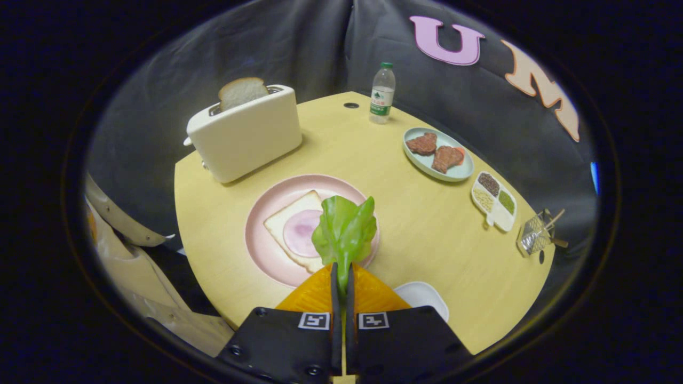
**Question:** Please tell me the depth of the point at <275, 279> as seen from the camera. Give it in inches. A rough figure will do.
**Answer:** 8in

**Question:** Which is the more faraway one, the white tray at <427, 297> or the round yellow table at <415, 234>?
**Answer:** the round yellow table

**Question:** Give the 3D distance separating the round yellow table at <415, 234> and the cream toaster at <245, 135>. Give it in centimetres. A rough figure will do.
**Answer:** 36cm

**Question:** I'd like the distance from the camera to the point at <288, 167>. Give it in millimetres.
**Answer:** 353mm

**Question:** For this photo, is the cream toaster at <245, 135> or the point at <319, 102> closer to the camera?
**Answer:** the cream toaster at <245, 135>

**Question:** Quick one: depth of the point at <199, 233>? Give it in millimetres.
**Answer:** 246mm

